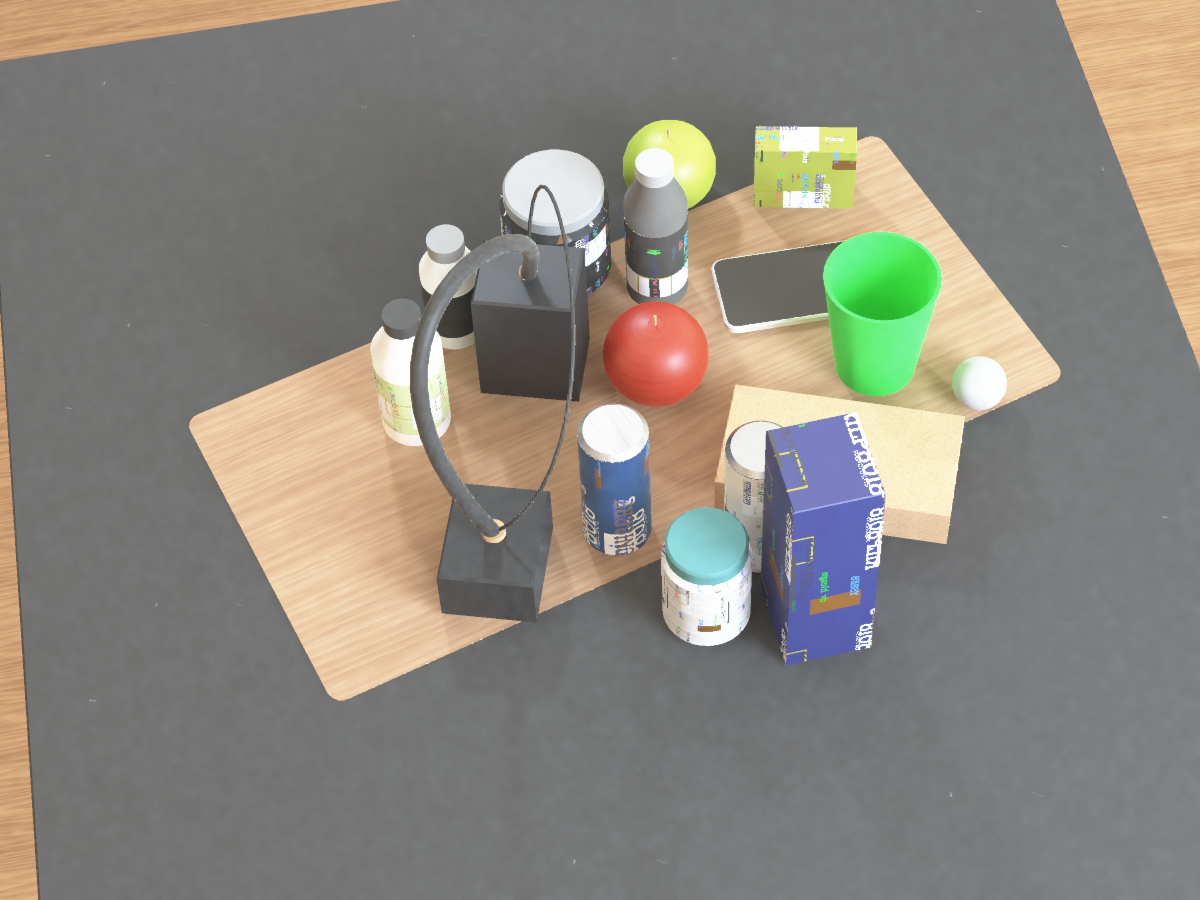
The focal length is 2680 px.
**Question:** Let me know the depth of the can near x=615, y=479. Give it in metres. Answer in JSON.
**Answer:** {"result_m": 1.98}

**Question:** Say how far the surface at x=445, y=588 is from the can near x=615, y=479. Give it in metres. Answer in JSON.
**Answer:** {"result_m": 0.15}

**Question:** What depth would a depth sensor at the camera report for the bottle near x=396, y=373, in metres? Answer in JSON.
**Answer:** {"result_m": 2.06}

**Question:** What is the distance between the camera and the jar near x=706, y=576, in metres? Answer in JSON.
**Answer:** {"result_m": 1.94}

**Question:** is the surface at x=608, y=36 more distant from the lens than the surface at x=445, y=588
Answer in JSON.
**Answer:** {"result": true}

